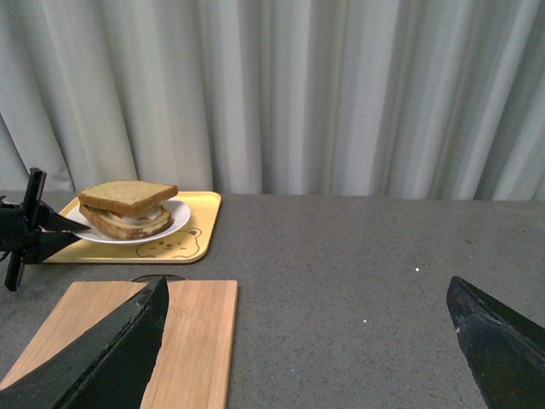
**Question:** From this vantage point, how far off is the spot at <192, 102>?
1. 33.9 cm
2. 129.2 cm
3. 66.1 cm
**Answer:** 3.

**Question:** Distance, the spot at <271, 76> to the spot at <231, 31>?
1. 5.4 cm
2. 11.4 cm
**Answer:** 2.

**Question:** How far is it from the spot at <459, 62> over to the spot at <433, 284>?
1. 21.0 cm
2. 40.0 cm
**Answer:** 2.

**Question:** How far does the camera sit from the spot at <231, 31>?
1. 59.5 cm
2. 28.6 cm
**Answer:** 1.

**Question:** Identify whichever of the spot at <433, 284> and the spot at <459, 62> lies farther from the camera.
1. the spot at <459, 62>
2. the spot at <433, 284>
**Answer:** 1.

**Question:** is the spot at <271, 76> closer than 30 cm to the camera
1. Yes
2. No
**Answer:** 2.

